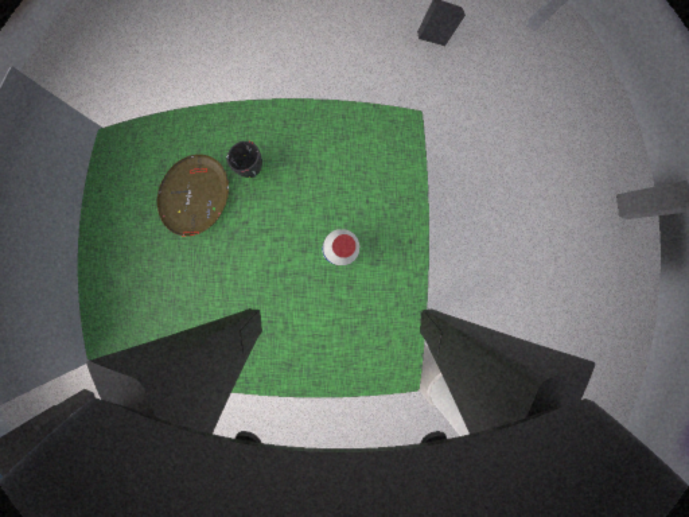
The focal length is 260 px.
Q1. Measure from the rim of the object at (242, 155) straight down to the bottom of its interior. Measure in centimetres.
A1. 5.2

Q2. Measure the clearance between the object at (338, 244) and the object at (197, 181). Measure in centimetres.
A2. 18.2

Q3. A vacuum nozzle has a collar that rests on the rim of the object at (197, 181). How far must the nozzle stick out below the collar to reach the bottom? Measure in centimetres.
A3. 1.0

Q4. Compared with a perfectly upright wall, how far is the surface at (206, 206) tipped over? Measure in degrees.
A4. 90

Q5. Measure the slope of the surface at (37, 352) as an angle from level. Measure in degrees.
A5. 90

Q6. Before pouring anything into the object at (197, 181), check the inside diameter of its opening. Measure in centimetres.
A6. 15.0

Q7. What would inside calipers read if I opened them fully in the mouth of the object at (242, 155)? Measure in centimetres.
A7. 4.9

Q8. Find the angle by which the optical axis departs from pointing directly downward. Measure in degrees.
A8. 6

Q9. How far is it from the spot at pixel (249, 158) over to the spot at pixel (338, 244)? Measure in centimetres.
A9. 24.5

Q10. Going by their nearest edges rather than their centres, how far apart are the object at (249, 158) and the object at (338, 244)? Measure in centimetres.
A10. 16.0

